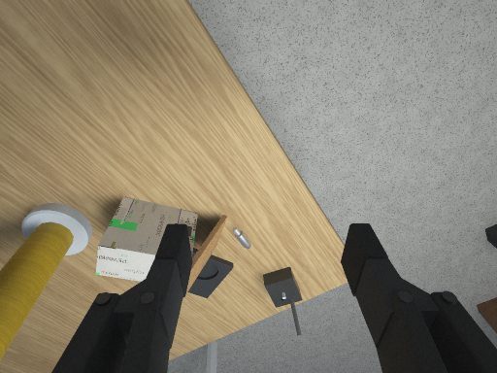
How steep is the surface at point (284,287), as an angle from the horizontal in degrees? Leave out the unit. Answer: 0
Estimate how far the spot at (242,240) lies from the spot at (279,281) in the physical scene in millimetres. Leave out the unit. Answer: 113
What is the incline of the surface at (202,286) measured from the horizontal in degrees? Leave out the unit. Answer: 0
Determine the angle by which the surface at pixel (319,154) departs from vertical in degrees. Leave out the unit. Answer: 90
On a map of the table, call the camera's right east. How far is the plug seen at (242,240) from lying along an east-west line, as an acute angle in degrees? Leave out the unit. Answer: 61
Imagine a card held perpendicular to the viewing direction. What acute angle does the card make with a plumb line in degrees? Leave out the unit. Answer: 57
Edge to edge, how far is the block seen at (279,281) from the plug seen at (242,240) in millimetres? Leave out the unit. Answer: 84
